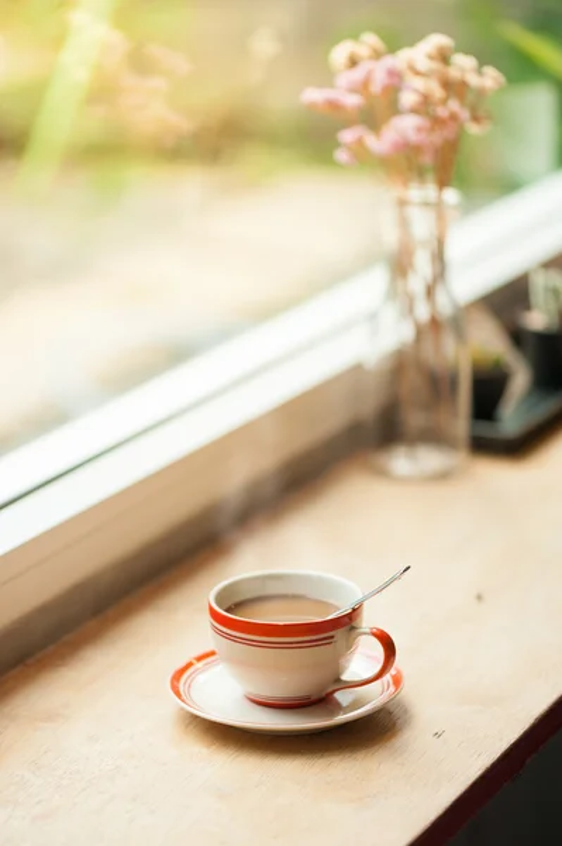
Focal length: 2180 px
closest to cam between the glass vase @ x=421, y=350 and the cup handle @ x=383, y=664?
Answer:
the cup handle
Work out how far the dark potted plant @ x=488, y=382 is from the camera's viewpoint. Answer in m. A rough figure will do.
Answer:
1.85 m
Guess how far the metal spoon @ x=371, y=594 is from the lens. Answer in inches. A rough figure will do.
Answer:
53 in
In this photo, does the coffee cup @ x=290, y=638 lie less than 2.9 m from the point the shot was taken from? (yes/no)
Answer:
yes
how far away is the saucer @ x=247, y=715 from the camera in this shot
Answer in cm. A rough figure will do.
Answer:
133 cm
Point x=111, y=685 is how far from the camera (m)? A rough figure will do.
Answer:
1.41 m
